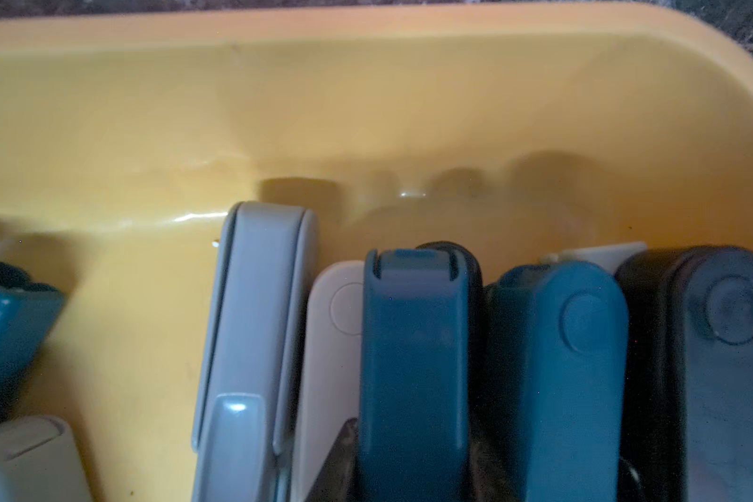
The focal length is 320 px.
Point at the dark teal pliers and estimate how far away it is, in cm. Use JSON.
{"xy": [414, 344], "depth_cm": 7.7}
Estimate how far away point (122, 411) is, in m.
0.119
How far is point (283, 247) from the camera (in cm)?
10.4
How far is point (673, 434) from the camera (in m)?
0.080
